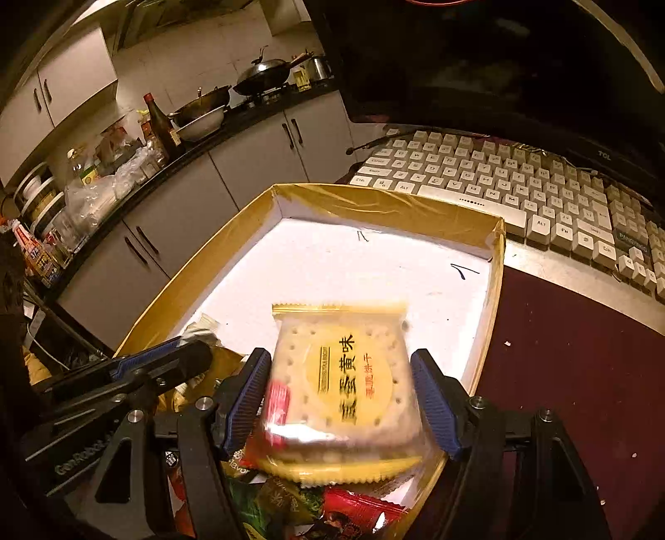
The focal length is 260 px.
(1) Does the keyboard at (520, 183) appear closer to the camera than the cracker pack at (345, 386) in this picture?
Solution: nope
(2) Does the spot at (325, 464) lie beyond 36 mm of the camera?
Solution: yep
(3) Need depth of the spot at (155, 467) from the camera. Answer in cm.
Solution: 4.9 cm
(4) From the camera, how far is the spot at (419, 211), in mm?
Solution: 192 mm
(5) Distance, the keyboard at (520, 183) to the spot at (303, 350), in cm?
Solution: 24.1 cm
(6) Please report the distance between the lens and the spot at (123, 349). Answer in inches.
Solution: 6.0 in
